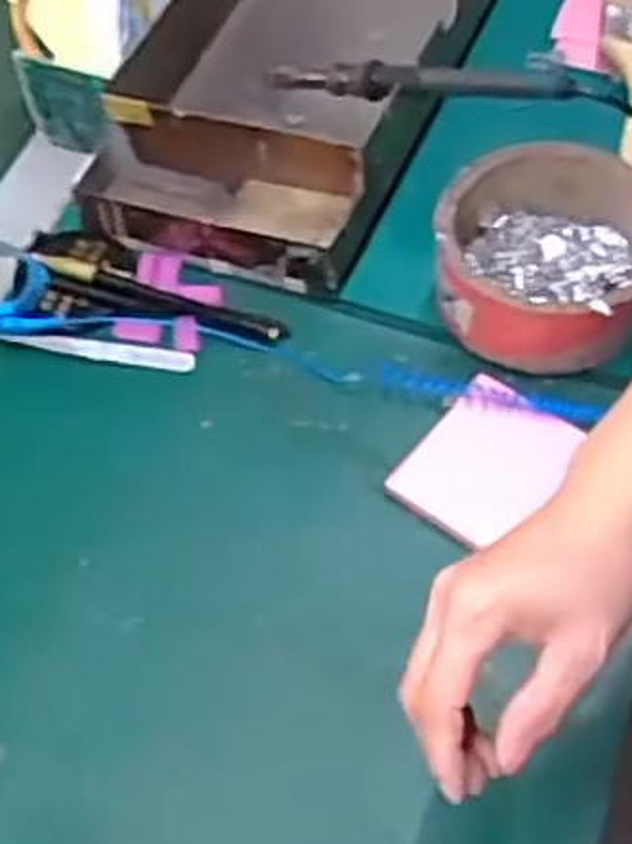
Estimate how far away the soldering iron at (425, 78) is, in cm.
65.5
